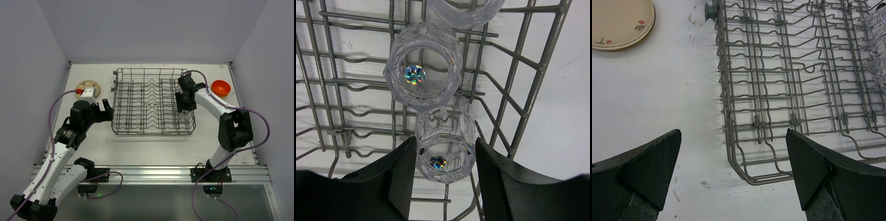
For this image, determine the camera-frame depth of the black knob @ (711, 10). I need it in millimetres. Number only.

290

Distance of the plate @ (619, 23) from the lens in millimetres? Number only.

316

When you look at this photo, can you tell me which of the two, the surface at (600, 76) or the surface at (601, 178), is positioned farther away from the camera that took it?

surface at (600, 76)

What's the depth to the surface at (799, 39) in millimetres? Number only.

421

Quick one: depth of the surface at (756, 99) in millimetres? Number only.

368

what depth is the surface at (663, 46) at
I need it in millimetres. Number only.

343

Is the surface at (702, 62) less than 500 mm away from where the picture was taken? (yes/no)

Yes

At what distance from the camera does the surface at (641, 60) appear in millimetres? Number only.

329

